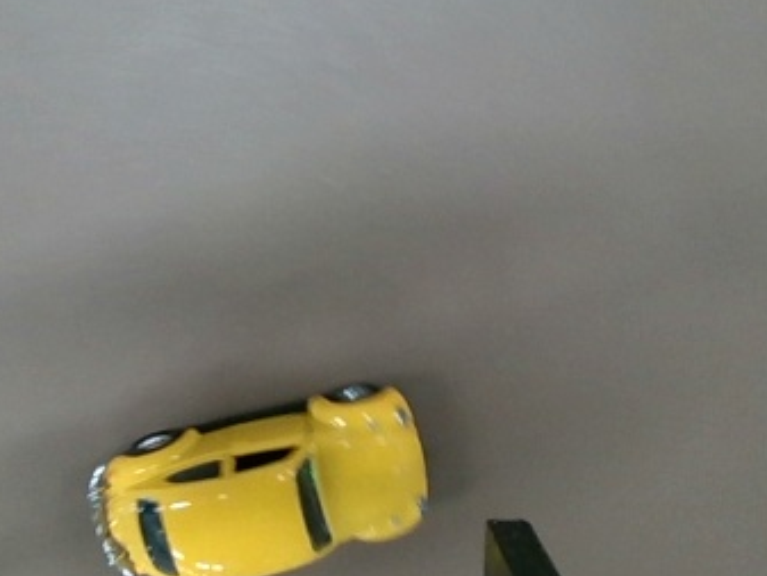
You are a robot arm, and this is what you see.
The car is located 10cm from the end effector's fingertips.
